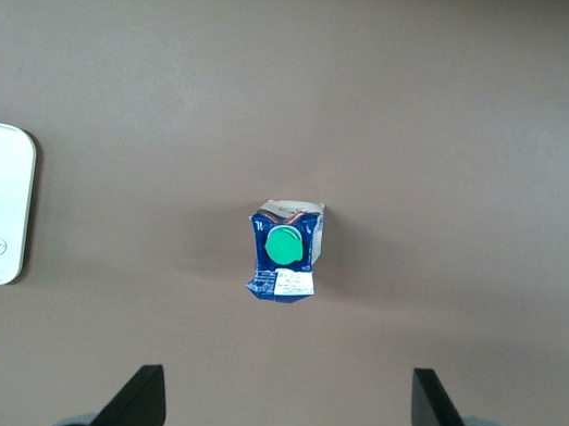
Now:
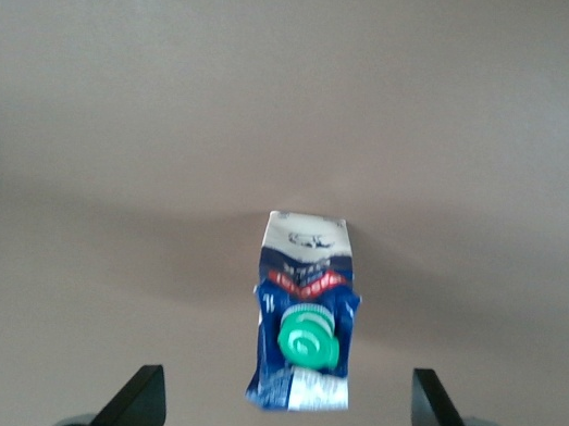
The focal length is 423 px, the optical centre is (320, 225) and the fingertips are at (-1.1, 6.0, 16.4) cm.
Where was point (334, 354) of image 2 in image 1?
[299, 255]
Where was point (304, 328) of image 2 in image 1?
[281, 237]
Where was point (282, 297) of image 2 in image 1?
[268, 222]
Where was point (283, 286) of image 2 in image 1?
[269, 219]
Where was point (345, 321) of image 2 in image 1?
[307, 235]
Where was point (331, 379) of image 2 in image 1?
[301, 275]
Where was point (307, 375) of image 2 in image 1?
[286, 274]
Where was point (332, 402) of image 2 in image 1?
[303, 290]
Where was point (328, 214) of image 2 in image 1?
[311, 200]
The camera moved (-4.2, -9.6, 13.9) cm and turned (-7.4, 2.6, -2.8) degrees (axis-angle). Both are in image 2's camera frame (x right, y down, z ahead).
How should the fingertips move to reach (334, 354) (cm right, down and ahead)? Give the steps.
Match in image 1: (299, 255)
Lens distortion: small
With the camera's turn undone = (299, 255) rotated by (7.4, -2.6, 2.8) degrees = (280, 199)
Parallax in y = 199 − 354 = -155 px
Pixels from centre = 199 − 225 = -26 px
Depth = (focal length × move down − pixels from centre × move ahead) / parallax = (423 × (-9.6) − (-26) × 13.9) / (-155) = (-4060.8 − (-361.4)) / (-155) = -3699.4 / (-155) = 23.9 cm
Right of the camera = (x − centre x) × depth / focal length = (334 − 320) × 23.9 / 423 = 0.8 cm
Down from the camera = (y − centre y) × depth / focal length = (354 − 225) × 23.9 / 423 = 7.3 cm
Offset = (right, down, depth) − fingertips = (0.8, 7.3, 23.9) − (-1.1, 6.0, 16.4) = (1.9, 1.3, 7.5) cm
Would closing now pinch that exact spot? no
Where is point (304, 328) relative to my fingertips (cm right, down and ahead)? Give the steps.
Match in image 1: (281, 237)
Lens distortion: small
With the camera's turn undone = (281, 237) rotated by (7.4, -2.6, 2.8) degrees = (262, 180)
Parallax in y = 180 − 328 = -148 px
Pixels from centre = 180 − 225 = -45 px
Depth = (focal length × move down − pixels from centre × move ahead) / parallax = (423 × (-9.6) − (-45) × 13.9) / (-148) = (-4060.8 − (-625.5)) / (-148) = -3435.3 / (-148) = 23.2 cm
Right of the camera = (x − centre x) × depth / focal length = (304 − 320) × 23.2 / 423 = -0.9 cm
Down from the camera = (y − centre y) × depth / focal length = (328 − 225) × 23.2 / 423 = 5.6 cm
Offset = (right, down, depth) − fingertips = (-0.9, 5.6, 23.2) − (-1.1, 6.0, 16.4) = (0.2, -0.4, 6.8) cm
Would closing now pinch that exact spot? no
